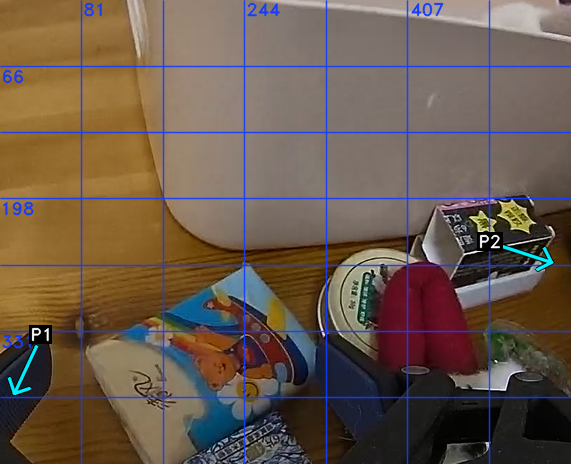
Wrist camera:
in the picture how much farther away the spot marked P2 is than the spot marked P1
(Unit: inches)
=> 5.4 inches
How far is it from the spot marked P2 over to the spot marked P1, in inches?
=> 9.4 inches
